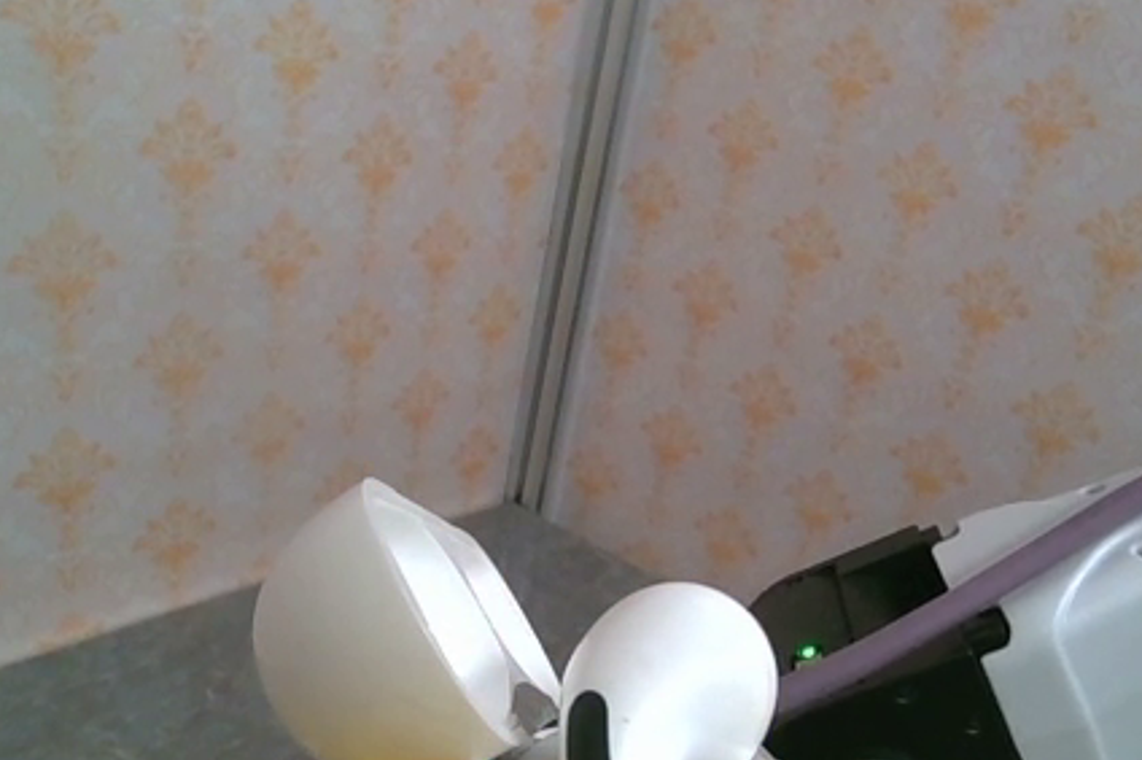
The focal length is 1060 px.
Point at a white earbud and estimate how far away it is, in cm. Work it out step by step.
Location: (672, 677)
Opposite edges: (564, 685), (777, 685)
Size in the image = 777 - 564 = 213 px
Actual size: about 1.5 cm
Distance = focal length * actual size / size in the image = 1060 * 1.5 / 213 = 7.5 cm
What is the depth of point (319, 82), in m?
0.654
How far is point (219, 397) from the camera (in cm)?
68.7
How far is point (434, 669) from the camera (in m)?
0.064
